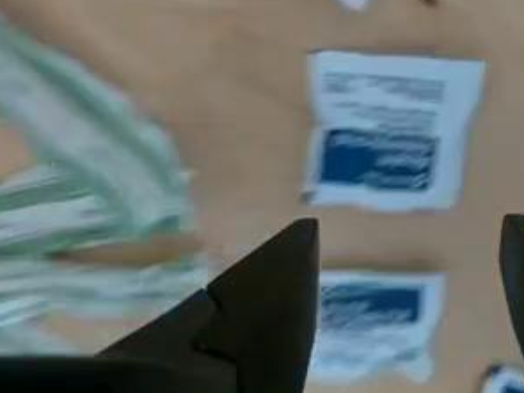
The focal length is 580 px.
Q1. Measure the width of the blue-printed sachet from the image. (in centimetres)
A1. 4.6 cm

